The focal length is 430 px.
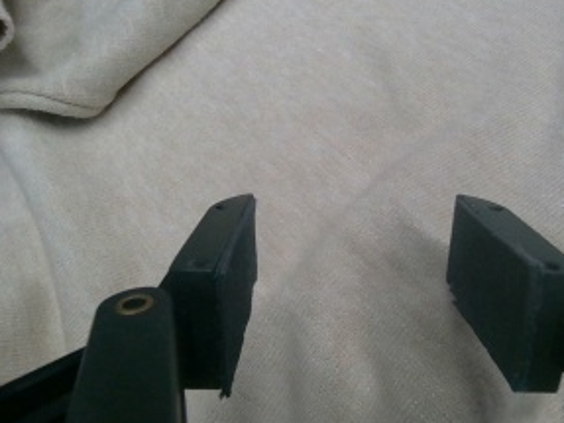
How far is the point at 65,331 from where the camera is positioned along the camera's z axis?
15.6 cm

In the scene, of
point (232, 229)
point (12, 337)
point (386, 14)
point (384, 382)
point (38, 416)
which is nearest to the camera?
point (38, 416)

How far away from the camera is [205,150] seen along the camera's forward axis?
0.179 metres

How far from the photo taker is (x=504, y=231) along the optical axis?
3.18 inches

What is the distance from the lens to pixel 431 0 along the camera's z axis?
0.189 metres

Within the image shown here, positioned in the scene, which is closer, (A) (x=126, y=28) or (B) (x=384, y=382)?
(B) (x=384, y=382)

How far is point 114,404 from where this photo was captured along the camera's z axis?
0.052 meters

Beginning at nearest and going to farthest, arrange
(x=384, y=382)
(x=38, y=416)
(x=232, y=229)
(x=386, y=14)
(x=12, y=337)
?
(x=38, y=416), (x=232, y=229), (x=384, y=382), (x=12, y=337), (x=386, y=14)

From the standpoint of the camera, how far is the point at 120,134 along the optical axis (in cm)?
19.3

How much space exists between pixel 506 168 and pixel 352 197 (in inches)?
2.16

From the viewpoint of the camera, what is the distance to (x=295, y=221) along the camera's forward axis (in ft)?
0.509

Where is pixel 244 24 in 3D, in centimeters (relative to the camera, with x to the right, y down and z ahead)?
(-1.8, -9.0, 20.8)

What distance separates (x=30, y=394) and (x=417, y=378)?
9.7cm

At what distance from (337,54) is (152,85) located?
0.086 metres

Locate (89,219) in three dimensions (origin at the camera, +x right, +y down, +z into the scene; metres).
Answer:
(-0.076, 0.003, 0.176)

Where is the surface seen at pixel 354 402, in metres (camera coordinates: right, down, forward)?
(0.022, 0.056, 0.125)

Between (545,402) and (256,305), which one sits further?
(256,305)

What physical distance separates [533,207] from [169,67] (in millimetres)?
166

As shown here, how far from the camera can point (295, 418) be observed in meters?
0.126

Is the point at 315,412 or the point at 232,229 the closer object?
the point at 232,229

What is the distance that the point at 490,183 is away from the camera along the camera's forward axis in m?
0.143

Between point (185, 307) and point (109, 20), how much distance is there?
183 millimetres

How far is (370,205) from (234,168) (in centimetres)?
5.7
